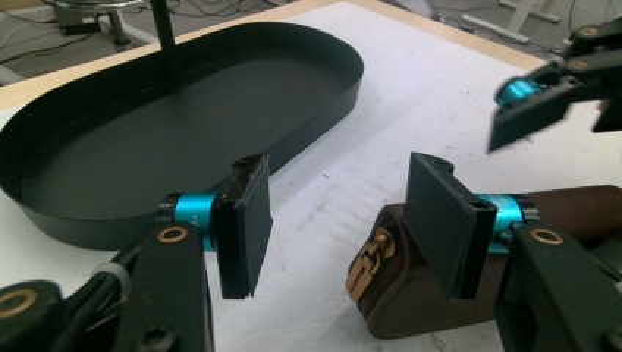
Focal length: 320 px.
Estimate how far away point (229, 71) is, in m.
0.324
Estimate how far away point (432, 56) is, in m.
0.398
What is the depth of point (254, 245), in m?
0.081
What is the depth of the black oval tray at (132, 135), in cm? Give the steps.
Physical size ≈ 29.6 cm
Opposite edges: (18, 204), (340, 41)
Apparent size = √((340 − 18)² + (204 − 41)²) = 361 px
Depth = focal length × physical size ÷ apparent size = 320 × 29.6 ÷ 361 = 26.2 cm
